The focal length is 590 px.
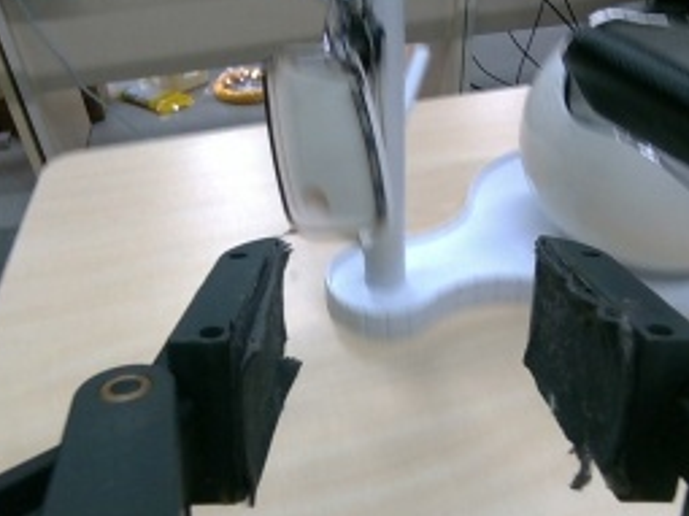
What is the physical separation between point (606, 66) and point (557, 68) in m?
0.042

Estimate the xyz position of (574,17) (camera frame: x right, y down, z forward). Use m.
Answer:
(0.709, -0.743, 1.763)

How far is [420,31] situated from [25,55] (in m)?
1.033

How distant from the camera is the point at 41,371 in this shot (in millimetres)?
264

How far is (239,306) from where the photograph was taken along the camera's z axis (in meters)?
0.080

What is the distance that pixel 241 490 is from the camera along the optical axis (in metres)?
0.078

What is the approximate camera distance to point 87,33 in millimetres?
1434

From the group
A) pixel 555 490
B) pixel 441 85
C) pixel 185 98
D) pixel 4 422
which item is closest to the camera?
pixel 555 490

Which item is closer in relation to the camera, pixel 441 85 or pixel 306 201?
pixel 306 201

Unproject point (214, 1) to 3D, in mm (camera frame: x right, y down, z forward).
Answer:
(-328, -651, 1474)

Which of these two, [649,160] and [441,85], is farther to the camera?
[441,85]

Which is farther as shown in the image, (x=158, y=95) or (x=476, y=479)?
(x=158, y=95)

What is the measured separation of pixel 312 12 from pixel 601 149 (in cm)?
147.6

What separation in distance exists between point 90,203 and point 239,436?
13.75 inches

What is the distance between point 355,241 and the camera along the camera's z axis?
1.094 feet

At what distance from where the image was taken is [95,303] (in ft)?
0.987

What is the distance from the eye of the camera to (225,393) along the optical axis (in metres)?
0.073

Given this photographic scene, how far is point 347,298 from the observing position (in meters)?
0.277

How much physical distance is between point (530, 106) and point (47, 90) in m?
1.522

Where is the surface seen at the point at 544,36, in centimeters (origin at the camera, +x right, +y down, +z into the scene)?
(69.0, -76.5, 197.6)

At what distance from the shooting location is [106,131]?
81.90 inches

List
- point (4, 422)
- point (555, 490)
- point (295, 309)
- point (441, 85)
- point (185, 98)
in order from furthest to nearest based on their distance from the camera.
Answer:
point (185, 98) > point (441, 85) > point (295, 309) > point (4, 422) > point (555, 490)

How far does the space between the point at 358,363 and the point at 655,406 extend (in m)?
0.193
